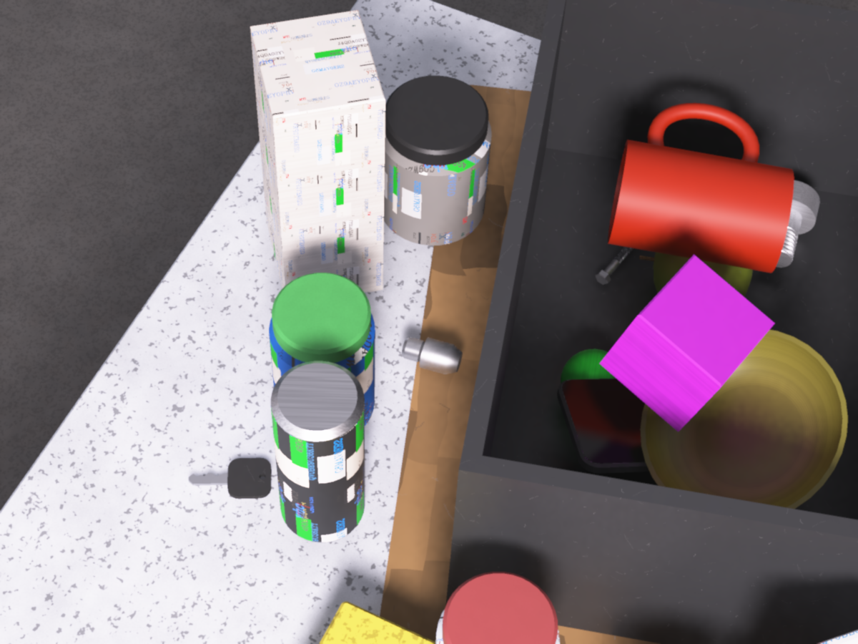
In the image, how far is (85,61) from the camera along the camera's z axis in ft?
7.014

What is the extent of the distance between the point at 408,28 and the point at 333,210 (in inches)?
10.97

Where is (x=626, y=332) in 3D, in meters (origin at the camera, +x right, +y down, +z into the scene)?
(0.113, 0.006, 0.932)

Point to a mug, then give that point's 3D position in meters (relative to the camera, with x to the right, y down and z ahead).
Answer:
(701, 197), at (0.168, -0.077, 1.004)

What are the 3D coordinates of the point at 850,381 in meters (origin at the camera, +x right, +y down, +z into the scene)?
(0.281, 0.040, 1.091)

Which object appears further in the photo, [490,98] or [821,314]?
[490,98]

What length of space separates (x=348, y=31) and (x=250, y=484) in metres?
0.290

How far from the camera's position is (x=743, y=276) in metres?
1.071

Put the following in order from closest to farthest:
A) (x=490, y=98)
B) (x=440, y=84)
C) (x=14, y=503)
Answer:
(x=14, y=503), (x=440, y=84), (x=490, y=98)

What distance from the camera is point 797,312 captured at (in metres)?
1.121

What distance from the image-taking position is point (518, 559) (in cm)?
92.6

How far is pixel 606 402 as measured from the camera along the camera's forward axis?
101.6 cm

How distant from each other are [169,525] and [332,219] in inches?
8.63

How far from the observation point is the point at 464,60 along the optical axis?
124.9 cm

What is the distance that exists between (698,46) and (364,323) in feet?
1.000

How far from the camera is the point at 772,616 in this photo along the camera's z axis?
3.045 ft

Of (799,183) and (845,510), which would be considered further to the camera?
(799,183)

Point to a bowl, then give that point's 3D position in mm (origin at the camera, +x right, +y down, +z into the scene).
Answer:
(756, 430), at (197, 65, 980)

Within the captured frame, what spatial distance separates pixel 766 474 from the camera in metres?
0.967
